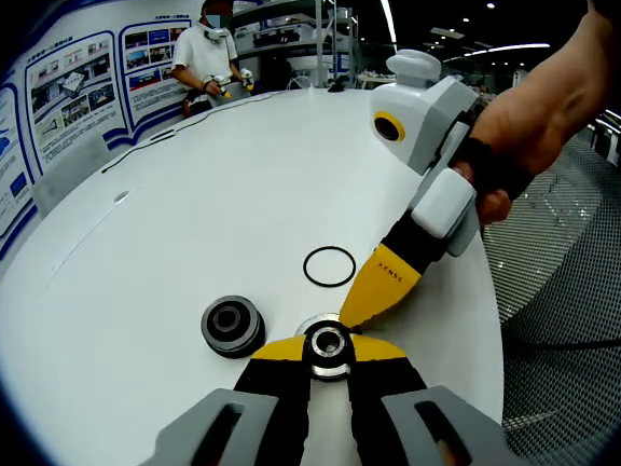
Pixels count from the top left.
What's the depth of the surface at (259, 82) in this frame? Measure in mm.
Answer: Around 2266mm
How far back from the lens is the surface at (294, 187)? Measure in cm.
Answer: Around 29.2cm
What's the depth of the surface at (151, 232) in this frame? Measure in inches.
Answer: Around 9.6in
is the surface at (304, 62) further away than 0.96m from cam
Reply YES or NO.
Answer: YES
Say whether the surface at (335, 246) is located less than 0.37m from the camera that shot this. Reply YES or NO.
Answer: YES
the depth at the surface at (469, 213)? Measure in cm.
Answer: Around 10.5cm
